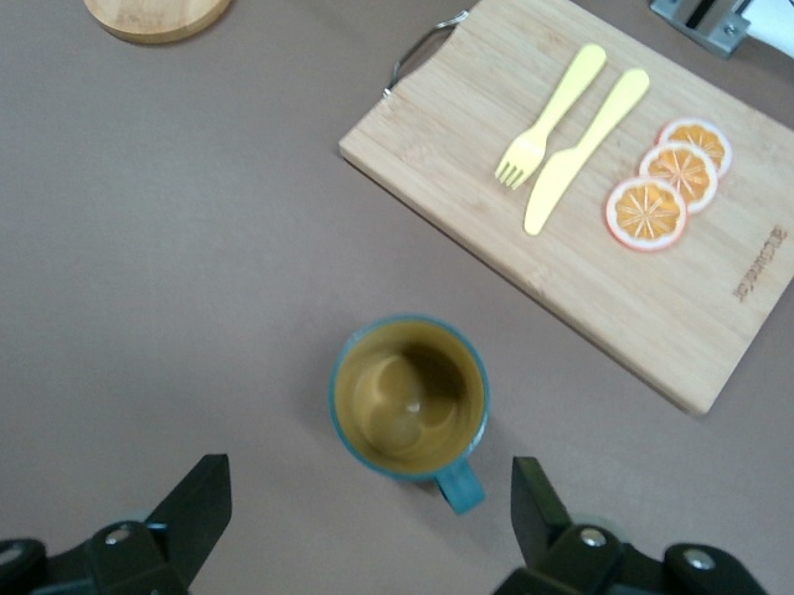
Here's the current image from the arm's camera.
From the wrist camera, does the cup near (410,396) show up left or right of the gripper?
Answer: right
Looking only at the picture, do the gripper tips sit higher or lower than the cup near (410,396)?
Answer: lower
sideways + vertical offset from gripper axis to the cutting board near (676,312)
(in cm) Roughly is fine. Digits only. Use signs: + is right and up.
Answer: 21, 4
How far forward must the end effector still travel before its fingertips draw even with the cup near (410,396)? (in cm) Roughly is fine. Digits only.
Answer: 17
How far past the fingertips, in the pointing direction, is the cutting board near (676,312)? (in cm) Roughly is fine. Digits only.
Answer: 18
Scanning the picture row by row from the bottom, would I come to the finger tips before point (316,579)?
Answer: no
